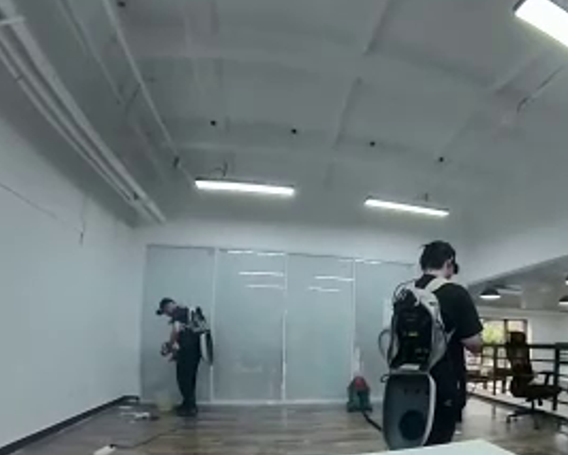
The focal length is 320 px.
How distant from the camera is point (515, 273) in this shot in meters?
3.977

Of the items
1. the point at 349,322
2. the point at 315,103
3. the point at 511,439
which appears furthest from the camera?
the point at 349,322

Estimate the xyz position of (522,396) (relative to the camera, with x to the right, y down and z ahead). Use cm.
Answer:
(261.2, 180.3, 255.3)

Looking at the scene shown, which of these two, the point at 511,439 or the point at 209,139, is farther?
the point at 209,139

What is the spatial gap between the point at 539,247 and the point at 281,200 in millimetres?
3961

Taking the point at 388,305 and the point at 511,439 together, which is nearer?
the point at 511,439

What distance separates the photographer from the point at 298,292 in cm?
496.8

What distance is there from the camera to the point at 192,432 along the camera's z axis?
2.994 m

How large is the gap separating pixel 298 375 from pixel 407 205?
294.5 cm

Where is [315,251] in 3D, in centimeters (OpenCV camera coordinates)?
(49.6, 37.9, 519.4)

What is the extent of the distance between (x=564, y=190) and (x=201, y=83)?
14.803ft

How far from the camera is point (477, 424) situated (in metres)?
2.734

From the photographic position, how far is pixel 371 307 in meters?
4.886

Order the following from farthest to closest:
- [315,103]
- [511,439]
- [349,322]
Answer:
[349,322], [315,103], [511,439]

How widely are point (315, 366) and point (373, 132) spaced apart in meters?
3.463

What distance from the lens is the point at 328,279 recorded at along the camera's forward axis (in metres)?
5.041

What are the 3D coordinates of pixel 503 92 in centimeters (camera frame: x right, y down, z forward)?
(224.2, -165.6, 305.5)

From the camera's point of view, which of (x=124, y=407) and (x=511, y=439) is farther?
(x=124, y=407)

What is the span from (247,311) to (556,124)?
4928 mm

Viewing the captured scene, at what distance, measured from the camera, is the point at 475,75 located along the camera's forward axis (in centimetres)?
298.6

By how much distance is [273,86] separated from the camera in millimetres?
3827

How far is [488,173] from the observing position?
444.4 cm

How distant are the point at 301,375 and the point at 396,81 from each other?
4.052m
